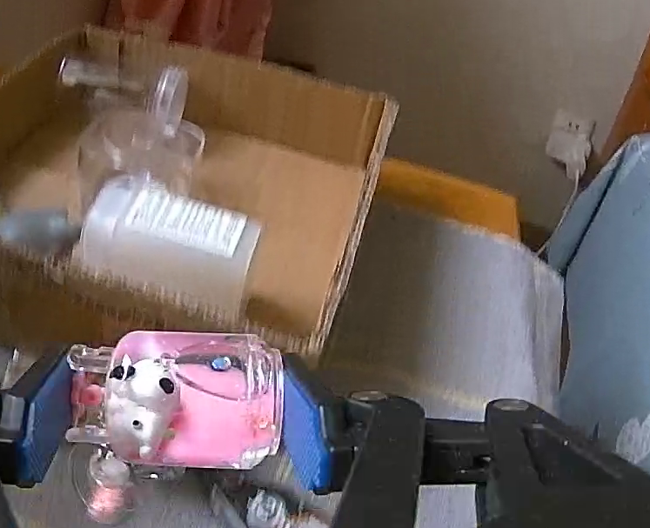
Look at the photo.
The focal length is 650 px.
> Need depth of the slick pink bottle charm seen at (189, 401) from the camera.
12.3 centimetres
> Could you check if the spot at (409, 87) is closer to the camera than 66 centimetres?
no
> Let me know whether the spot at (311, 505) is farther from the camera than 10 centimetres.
yes
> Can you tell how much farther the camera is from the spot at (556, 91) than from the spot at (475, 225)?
69.8 centimetres
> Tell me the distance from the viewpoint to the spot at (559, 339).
45.2 centimetres
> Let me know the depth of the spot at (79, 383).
12.2 centimetres
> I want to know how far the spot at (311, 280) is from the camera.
38.3 centimetres
